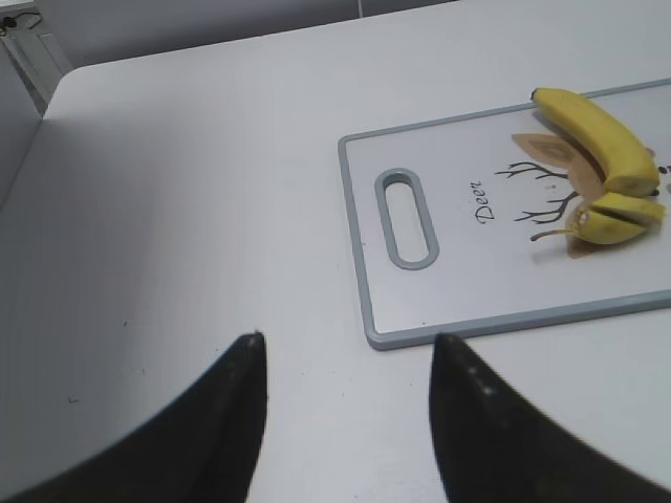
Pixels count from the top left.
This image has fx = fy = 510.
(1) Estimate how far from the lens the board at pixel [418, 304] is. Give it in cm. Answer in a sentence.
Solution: The board at pixel [418, 304] sits 37.2cm from the camera.
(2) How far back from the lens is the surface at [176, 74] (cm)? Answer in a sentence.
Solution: The surface at [176, 74] sits 62.6cm from the camera.
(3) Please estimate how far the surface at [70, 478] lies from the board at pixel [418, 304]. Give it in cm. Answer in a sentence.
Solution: In the real scene, the surface at [70, 478] and the board at pixel [418, 304] are separated by 31.9cm, point to point.
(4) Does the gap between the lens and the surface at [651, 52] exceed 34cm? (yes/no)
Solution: Yes
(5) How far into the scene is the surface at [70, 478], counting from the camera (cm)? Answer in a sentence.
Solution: The distance between the lens and the surface at [70, 478] is 6.8cm.
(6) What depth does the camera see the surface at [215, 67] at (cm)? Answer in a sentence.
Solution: The surface at [215, 67] sits 62.3cm from the camera.
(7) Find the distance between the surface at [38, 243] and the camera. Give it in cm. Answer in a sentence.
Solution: The surface at [38, 243] appears at a camera distance of 47.6cm.
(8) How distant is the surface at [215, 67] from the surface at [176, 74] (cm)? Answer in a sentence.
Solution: The Euclidean distance from the surface at [176, 74] to the surface at [215, 67] measures 4.8cm.
